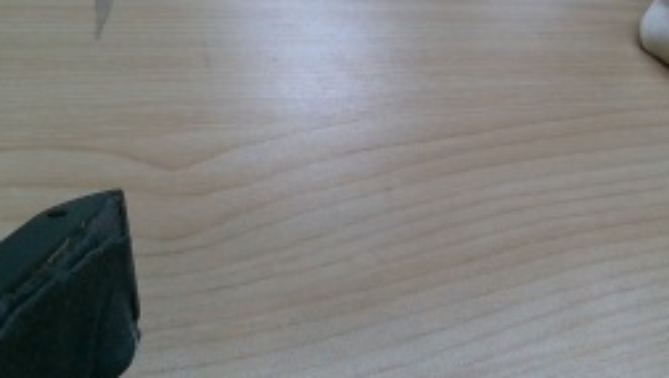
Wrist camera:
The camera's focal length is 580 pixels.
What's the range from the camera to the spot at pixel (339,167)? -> 16.9 centimeters from the camera.
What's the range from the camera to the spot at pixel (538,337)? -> Depth: 13.7 centimeters.
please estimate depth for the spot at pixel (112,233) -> Approximately 8.5 centimeters.
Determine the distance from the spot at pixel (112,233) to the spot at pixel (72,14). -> That's roughly 15.0 centimeters.
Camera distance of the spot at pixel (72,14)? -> 20.4 centimeters, roughly.
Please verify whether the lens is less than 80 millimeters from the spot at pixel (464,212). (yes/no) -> No.
